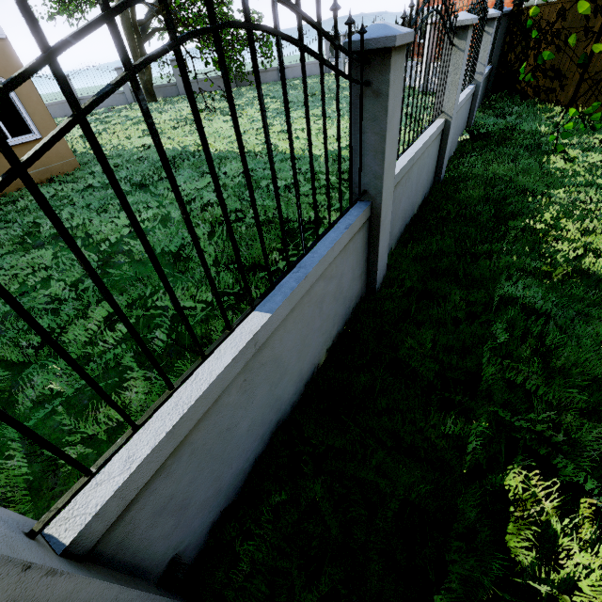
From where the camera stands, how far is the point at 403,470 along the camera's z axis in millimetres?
2375

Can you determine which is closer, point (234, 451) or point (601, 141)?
point (234, 451)

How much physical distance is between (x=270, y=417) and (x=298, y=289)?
108cm

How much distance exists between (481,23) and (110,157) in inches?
432

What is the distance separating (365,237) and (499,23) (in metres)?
11.0

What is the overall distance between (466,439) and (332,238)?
1.98 m

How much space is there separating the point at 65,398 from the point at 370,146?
4024 millimetres

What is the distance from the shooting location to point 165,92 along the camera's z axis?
73.8ft

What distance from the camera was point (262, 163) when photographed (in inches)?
306

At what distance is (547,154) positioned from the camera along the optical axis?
22.0 feet

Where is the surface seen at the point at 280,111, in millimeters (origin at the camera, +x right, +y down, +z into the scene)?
(-911, -8540, 13562)

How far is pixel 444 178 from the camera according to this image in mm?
6363

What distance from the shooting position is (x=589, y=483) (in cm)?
202

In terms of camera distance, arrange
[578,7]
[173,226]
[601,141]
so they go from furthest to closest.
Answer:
[601,141]
[173,226]
[578,7]

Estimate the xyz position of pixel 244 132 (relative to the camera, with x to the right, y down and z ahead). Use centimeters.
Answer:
(-206, -612, 1091)

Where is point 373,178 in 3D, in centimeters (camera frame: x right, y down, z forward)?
(73, -122, 300)

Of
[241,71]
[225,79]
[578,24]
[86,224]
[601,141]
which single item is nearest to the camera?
[225,79]

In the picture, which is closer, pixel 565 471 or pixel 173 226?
pixel 565 471

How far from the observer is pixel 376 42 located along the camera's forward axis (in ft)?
7.55

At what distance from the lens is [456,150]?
7605mm

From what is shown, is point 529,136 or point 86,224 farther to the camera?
point 529,136

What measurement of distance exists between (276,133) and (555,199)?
844 centimetres

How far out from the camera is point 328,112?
39.4ft
